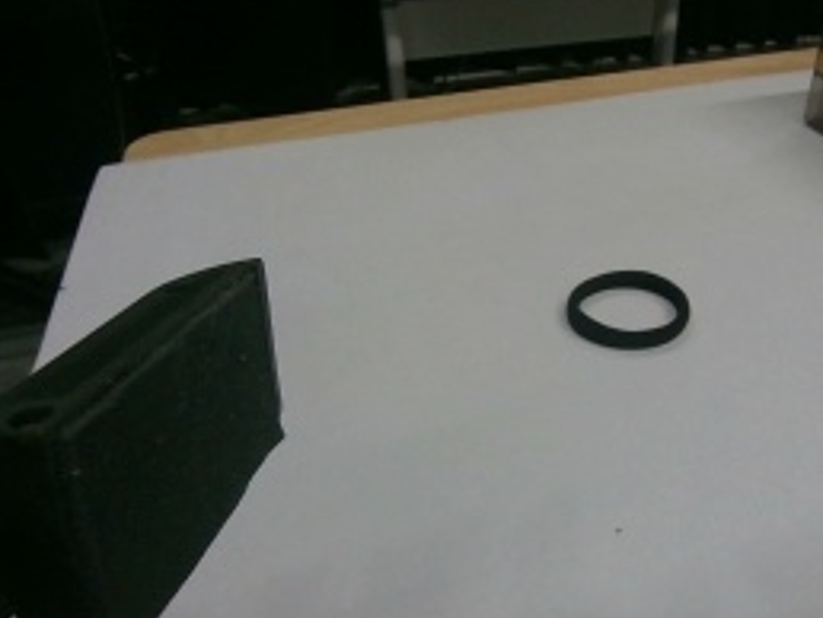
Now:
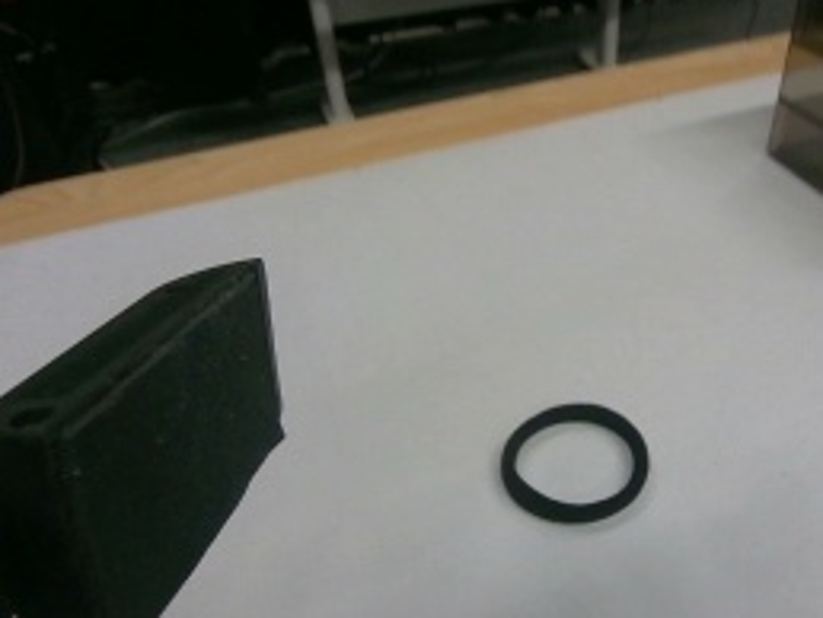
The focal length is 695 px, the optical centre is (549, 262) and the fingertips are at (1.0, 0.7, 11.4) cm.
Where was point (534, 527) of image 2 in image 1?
[594, 347]
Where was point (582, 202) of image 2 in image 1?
[638, 148]
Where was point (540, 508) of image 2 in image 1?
[600, 336]
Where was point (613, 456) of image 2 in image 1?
[661, 307]
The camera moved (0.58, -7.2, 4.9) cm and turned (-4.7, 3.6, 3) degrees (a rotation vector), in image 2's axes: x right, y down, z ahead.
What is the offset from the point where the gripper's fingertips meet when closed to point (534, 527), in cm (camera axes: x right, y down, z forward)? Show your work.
In image 1: (594, 347)
Lens distortion: small
Corrected for the turn = (594, 347) rotated by (4.7, -3.6, -3) degrees = (553, 288)
Disparity in y = 288 − 527 = -239 px
Pixels from centre = 288 − 262 = 26 px
Depth = (focal length × move down − pixels from centre × move ahead) ÷ disparity = (695 × (-7.2) − 26 × 4.9) ÷ (-239) = (-5004 − 127.4) ÷ (-239) = -5131.4 ÷ (-239) = 21.5 cm
Right of the camera = (x − centre x) × depth ÷ focal length = (534 − 549) × 21.5 ÷ 695 = -0.5 cm
Down from the camera = (y − centre y) × depth ÷ focal length = (527 − 262) × 21.5 ÷ 695 = 8.2 cm
From the fingertips = (right, down, depth) − fingertips = (-0.5, 8.2, 21.5) − (1.0, 0.7, 11.4) = (-1.5, 7.5, 10.1) cm
Would the fingertips close on that exact spot? no
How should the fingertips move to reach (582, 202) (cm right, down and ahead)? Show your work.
In image 1: (638, 148)
Lens distortion: small
Corrected for the turn = (638, 148) rotated by (4.7, -3.6, -3) degrees = (587, 86)
Disparity in y = 86 − 202 = -116 px
Pixels from centre = 86 − 262 = -176 px
Depth = (focal length × move down − pixels from centre × move ahead) ÷ disparity = (695 × (-7.2) − (-176) × 4.9) ÷ (-116) = (-5004 − (-862.4)) ÷ (-116) = -4141.6 ÷ (-116) = 35.7 cm
Right of the camera = (x − centre x) × depth ÷ focal length = (582 − 549) × 35.7 ÷ 695 = 1.7 cm
Down from the camera = (y − centre y) × depth ÷ focal length = (202 − 262) × 35.7 ÷ 695 = -3.1 cm
From the fingertips = (right, down, depth) − fingertips = (1.7, -3.1, 35.7) − (1.0, 0.7, 11.4) = (0.7, -3.8, 24.3) cm
Would the fingertips close on that exact spot? no
